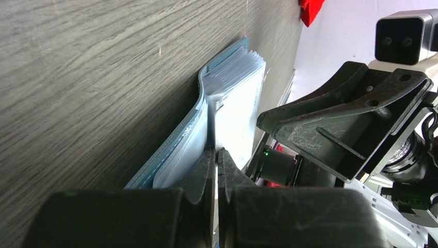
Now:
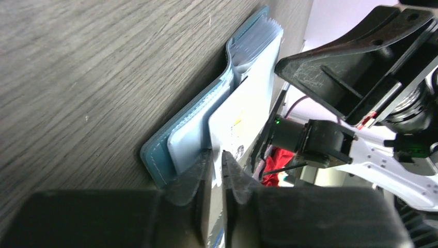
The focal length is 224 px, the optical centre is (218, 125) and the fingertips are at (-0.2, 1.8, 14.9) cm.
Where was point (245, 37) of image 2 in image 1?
[222, 67]
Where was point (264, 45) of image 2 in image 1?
[243, 75]
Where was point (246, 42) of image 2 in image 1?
[223, 71]
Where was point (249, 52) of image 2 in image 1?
[225, 82]
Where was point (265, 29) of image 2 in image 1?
[245, 60]
